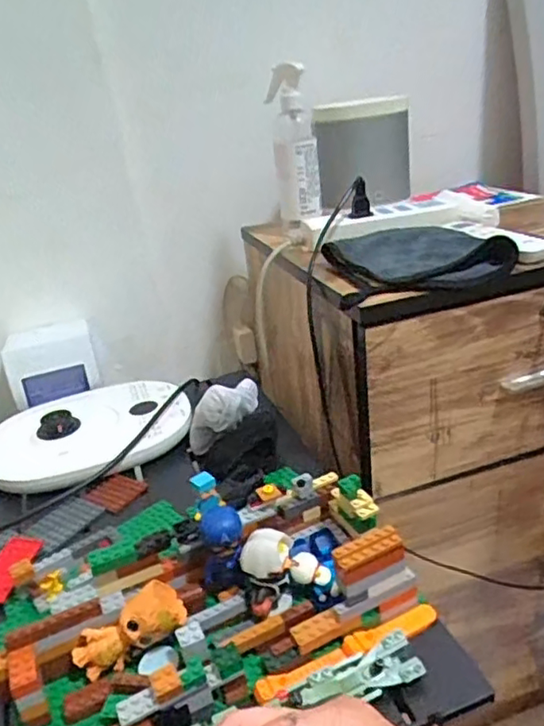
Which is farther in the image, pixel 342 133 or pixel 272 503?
pixel 342 133

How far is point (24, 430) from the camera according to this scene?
73.1 cm

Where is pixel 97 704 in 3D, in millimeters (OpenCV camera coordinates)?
(-115, 226, 416)

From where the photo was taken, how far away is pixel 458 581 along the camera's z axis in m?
0.700

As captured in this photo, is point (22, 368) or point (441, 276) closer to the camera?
point (441, 276)

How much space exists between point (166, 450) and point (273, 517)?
0.219 m

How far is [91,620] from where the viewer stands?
0.436 metres

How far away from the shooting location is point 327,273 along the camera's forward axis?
25.45 inches

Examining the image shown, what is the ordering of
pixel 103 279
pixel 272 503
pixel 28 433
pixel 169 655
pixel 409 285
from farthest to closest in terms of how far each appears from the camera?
pixel 103 279, pixel 28 433, pixel 409 285, pixel 272 503, pixel 169 655

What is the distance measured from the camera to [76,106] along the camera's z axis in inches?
33.63

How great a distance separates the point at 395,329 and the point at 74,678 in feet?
1.227

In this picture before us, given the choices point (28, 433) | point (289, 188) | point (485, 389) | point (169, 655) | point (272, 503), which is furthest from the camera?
point (289, 188)

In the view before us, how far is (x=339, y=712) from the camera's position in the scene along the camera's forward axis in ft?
0.837

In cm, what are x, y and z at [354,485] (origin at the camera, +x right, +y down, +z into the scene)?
(6.3, 9.4, 47.7)

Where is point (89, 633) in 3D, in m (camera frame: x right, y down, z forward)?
(-0.126, 0.187, 0.434)

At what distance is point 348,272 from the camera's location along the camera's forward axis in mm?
625

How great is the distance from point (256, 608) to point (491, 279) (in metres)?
0.360

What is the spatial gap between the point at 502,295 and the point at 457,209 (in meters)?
0.188

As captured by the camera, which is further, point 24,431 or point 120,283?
point 120,283

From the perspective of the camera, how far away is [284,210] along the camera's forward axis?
2.701 ft

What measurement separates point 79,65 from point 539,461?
76.0 cm

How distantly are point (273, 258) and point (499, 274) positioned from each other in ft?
0.893

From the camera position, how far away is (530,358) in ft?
2.067
